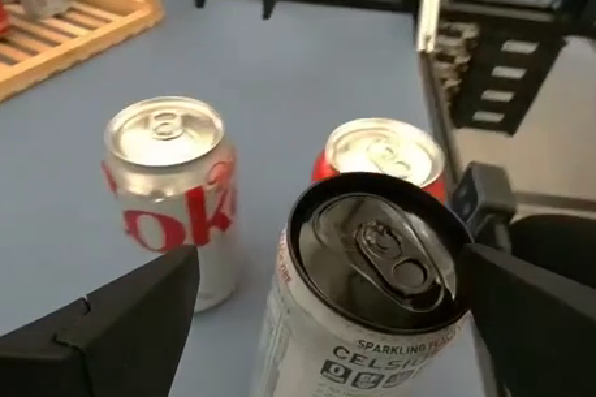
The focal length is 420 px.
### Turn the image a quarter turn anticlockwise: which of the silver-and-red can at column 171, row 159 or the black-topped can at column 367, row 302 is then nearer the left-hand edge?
the silver-and-red can

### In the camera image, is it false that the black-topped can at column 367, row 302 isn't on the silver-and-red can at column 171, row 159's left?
no

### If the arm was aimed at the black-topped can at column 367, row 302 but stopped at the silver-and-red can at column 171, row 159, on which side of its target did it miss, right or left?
left

